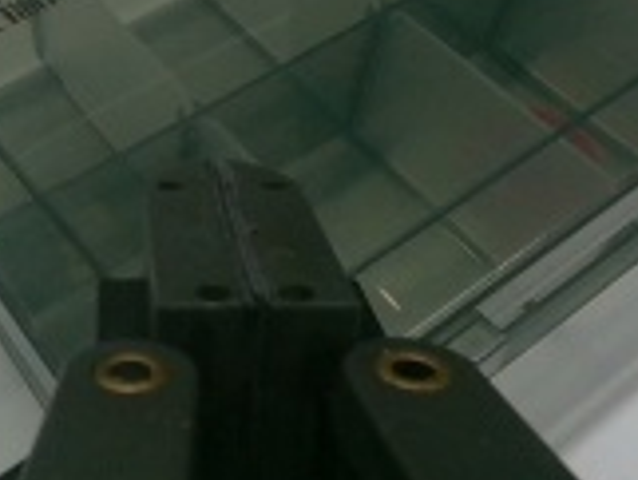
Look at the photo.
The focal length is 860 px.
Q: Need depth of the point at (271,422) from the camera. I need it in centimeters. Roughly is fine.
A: Estimated at 8cm.
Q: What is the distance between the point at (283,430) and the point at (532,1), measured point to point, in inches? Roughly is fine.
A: Estimated: 7in.
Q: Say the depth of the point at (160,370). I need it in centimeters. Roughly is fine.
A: 7cm, roughly.
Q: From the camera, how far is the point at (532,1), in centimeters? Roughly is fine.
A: That's 23cm.
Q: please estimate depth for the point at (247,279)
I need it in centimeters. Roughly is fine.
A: That's 8cm.
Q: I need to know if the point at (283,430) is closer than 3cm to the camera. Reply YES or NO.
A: NO
